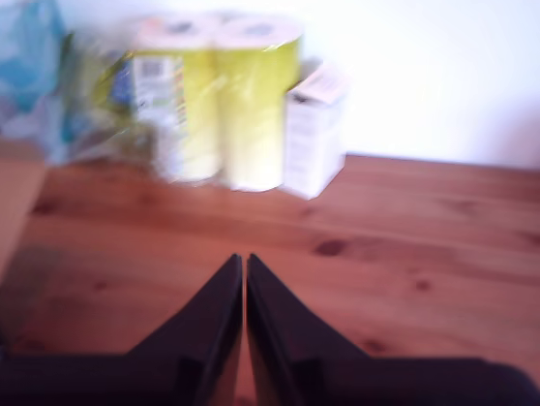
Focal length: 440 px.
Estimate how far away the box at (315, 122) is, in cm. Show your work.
Physical size ≈ 18.4 cm
Opposite edges: (312, 198), (318, 68)
Apparent size = sqrt((318 - 312)^2 + (198 - 68)^2) = 130 px
Depth = focal length * physical size / apparent size = 440 * 18.4 / 130 = 62.3 cm
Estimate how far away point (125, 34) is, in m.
0.69
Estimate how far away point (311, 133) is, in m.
0.58
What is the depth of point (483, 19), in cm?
56.9
